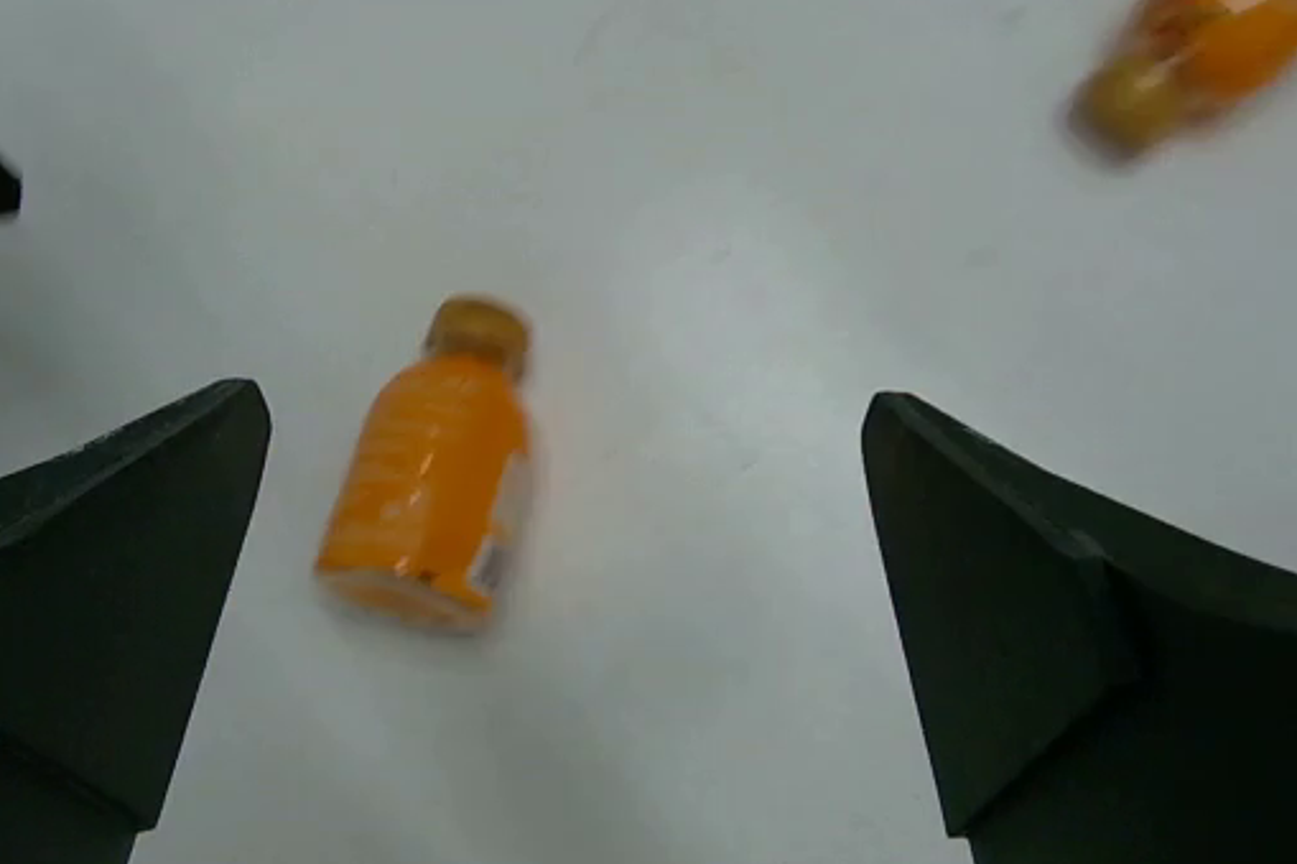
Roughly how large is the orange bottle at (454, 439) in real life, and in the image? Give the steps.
Actual size ≈ 12.1 cm
Edges: (394, 611), (502, 306)
Apparent size = √((502 - 394)² + (611 - 306)²) = 324 px
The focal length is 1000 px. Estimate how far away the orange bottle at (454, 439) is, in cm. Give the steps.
Distance = focal length × actual size / apparent size = 1000 × 12.1 / 324 = 37.3 cm
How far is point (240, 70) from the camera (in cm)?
48.3
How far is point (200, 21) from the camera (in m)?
0.493
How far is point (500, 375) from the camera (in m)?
0.381
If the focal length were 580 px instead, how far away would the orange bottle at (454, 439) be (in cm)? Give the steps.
Distance = focal length × actual size / apparent size = 580 × 12.1 / 324 = 21.7 cm
